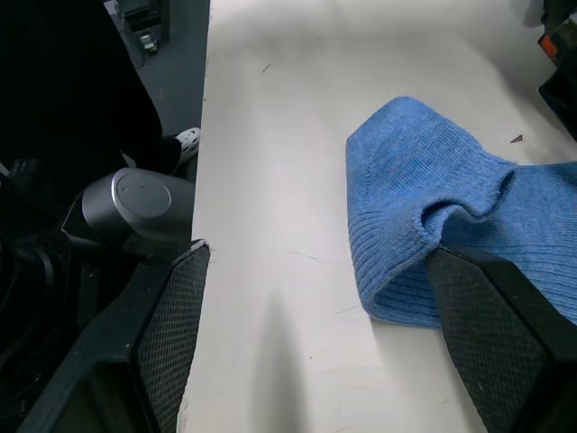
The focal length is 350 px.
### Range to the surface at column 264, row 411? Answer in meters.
About 0.13 m.

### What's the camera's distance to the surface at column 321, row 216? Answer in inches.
About 7 in.

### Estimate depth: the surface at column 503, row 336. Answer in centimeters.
About 7 cm.

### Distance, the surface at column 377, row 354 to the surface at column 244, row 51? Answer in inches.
About 8 in.

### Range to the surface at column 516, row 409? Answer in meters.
About 0.06 m.

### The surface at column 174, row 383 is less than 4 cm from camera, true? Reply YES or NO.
NO.

